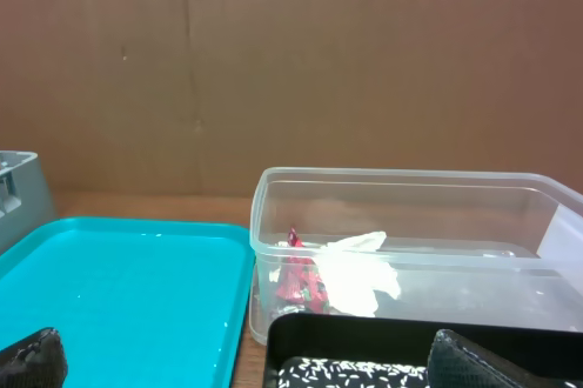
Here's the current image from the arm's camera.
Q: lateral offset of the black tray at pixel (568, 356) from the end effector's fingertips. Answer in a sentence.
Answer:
Measured sideways from the fingers, the position of the black tray at pixel (568, 356) is 24.7 cm right.
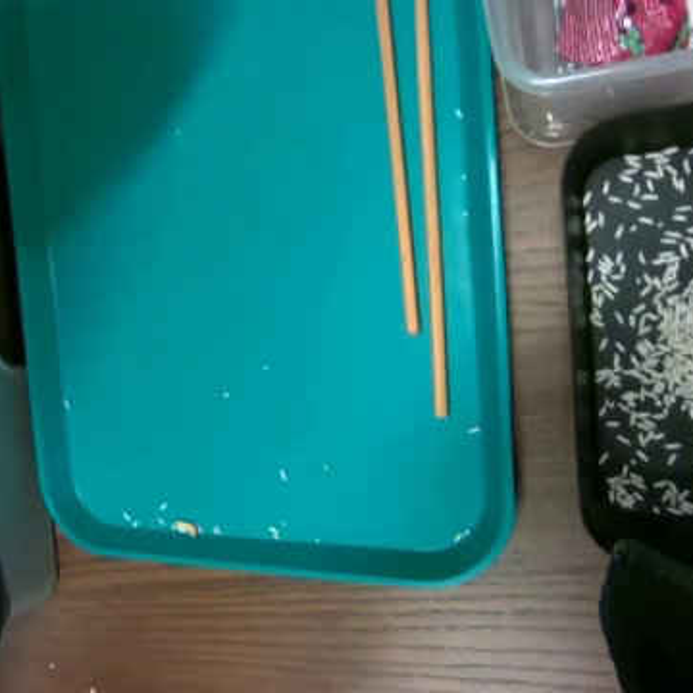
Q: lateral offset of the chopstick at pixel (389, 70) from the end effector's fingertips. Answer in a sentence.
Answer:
Measured sideways from the fingers, the position of the chopstick at pixel (389, 70) is 4.3 cm right.
